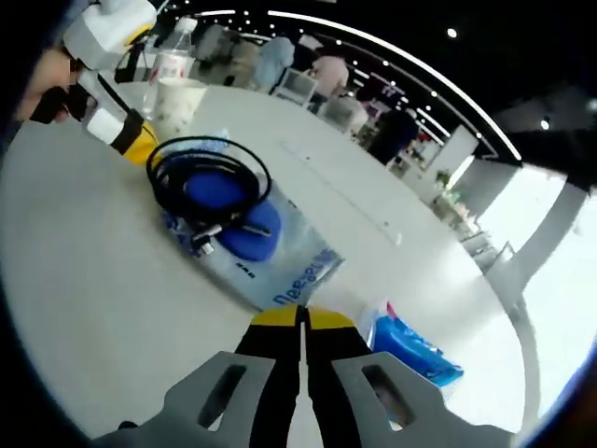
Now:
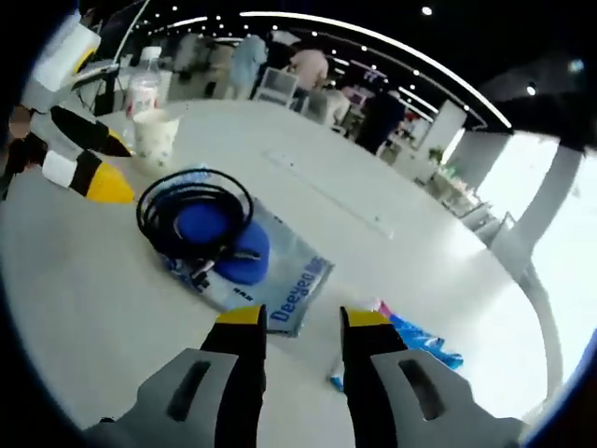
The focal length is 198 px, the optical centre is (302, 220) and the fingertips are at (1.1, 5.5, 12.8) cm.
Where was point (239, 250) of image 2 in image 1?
[249, 224]
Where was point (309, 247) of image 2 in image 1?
[321, 238]
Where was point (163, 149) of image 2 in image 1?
[183, 117]
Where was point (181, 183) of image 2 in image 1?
[197, 148]
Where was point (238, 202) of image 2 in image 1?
[255, 178]
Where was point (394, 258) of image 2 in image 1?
[399, 263]
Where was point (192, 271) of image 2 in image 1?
[194, 233]
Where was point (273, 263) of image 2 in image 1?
[282, 245]
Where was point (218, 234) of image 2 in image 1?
[231, 203]
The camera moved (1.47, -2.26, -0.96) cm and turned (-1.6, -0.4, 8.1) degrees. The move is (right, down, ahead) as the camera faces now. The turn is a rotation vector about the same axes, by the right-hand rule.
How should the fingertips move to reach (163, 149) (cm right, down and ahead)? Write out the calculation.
Same point in image 1: (183, 117)
Lens distortion: too large to triangulate
Depth by eye ≈ 19.6 cm
Right of the camera ≈ -17.8 cm
Down from the camera ≈ -9.0 cm
From the fingertips = (right, down, depth) - fingertips = (-17.8, -9.0, 19.6) - (1.1, 5.5, 12.8) = (-18.9, -14.5, 6.8) cm
Would closing now pinch that exact spot? no
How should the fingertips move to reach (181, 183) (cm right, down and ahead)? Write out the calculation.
Same point in image 1: (197, 148)
Lens distortion: too large to triangulate
Depth by eye ≈ 19.5 cm
Right of the camera ≈ -14.0 cm
Down from the camera ≈ -4.3 cm
From the fingertips = (right, down, depth) - fingertips = (-14.0, -4.3, 19.5) - (1.1, 5.5, 12.8) = (-15.1, -9.8, 6.7) cm
Would closing now pinch that exact spot? no
